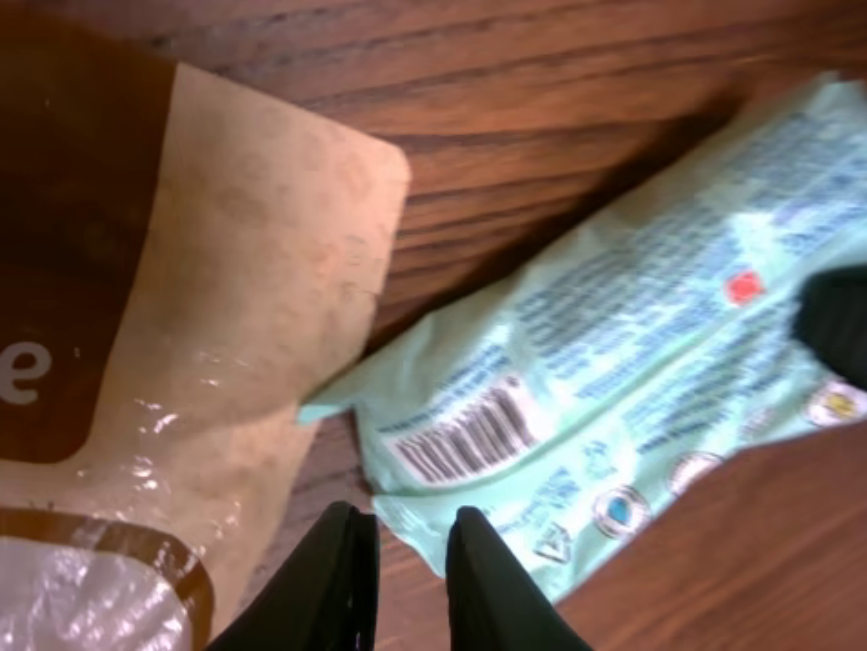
Input: If the gripper moved straight forward, would it pass the green packet at (575,390) at a distance of at most 2 cm?
Output: Nope
Input: Tell me the move, in the camera's own directions (left/right, up/down, forward/back), that brings the green packet at (575,390) to where the barcode at (478,442) is. Measure in cm. Count right and down and forward as positive.
Output: -1.7, 1.0, 0.3
